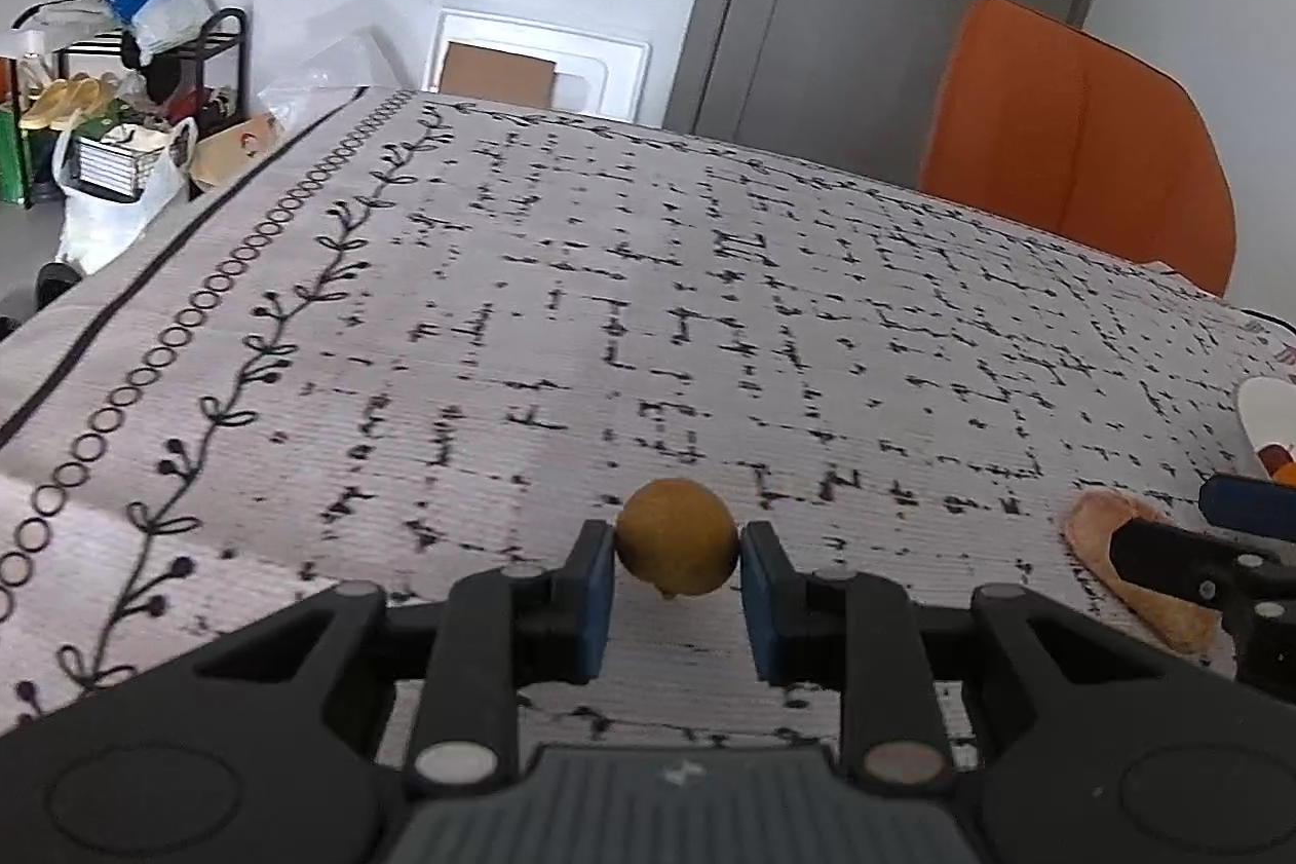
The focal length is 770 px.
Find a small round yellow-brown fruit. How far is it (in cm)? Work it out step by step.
Position in the image: (675, 532)
Edge pixels: (650, 583), (710, 491)
Apparent span = √((710 - 650)² + (583 - 491)²) = 110 px
Real span ≈ 2.1 cm
Distance = focal length × real span / apparent span = 770 × 2.1 / 110 = 14.7 cm
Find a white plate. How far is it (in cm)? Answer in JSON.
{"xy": [1280, 411], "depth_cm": 30.2}
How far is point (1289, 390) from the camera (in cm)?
30.8
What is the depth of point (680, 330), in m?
0.270
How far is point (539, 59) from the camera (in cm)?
150.5
